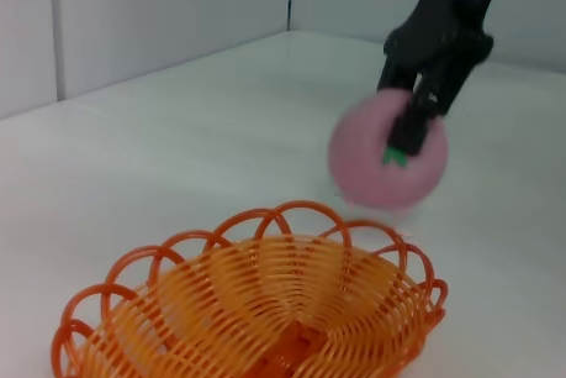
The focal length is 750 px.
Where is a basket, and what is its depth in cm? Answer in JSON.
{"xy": [254, 336], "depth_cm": 31.1}
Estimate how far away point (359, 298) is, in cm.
33.5
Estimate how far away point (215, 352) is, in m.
0.30
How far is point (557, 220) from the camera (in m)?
0.45
